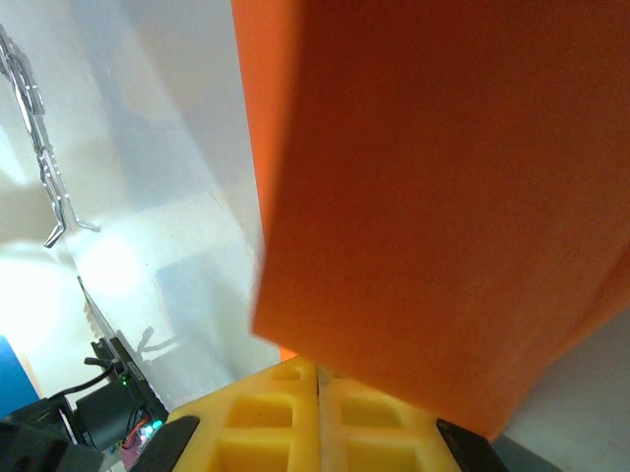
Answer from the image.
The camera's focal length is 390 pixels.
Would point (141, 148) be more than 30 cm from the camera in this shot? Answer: nope
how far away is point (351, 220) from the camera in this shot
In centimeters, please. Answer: About 6.2 cm from the camera.
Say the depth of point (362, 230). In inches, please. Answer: 2.4 in.
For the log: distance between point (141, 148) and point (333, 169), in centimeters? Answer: About 11.3 cm.
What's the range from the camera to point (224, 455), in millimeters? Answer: 60 mm or so.
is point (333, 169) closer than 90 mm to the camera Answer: yep
